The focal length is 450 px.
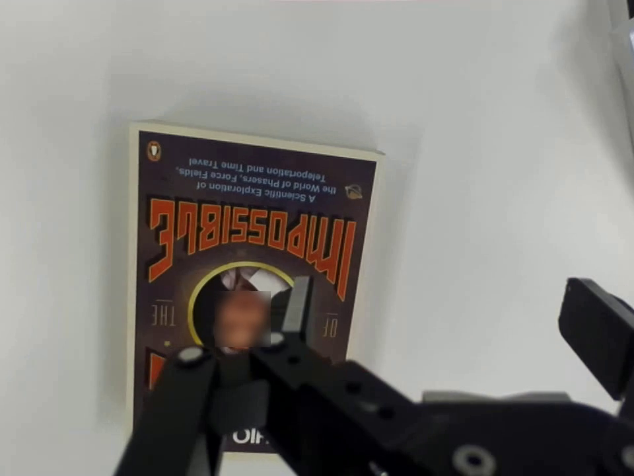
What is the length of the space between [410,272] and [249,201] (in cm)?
10.3

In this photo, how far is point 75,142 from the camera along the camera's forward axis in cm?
24.6

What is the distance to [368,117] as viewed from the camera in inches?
9.57

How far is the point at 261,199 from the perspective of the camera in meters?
0.251

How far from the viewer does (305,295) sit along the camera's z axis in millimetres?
141

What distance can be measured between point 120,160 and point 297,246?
0.105 m

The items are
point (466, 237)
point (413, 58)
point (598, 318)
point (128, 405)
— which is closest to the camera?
point (598, 318)

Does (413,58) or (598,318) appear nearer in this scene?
(598,318)

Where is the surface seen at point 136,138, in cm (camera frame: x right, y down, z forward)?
(-9.3, -5.1, 24.1)

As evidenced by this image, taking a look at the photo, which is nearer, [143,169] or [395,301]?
[143,169]

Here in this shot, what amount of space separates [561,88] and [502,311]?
0.134 metres

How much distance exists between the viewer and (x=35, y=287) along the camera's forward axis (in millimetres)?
268

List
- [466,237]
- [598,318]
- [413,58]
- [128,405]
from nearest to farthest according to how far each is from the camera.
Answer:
[598,318] < [413,58] < [466,237] < [128,405]

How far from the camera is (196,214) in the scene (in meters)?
0.253

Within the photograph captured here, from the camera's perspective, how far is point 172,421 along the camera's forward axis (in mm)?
88

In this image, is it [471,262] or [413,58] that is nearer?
[413,58]

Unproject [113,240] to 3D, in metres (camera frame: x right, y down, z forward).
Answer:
(-0.113, 0.001, 0.261)

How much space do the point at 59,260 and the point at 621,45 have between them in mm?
319

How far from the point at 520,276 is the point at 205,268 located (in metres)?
0.188

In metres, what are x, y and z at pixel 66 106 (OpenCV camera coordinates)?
(-0.128, -0.067, 0.241)

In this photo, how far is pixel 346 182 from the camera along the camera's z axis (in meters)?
0.249

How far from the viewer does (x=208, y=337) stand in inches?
10.76

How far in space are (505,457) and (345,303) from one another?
0.197 m
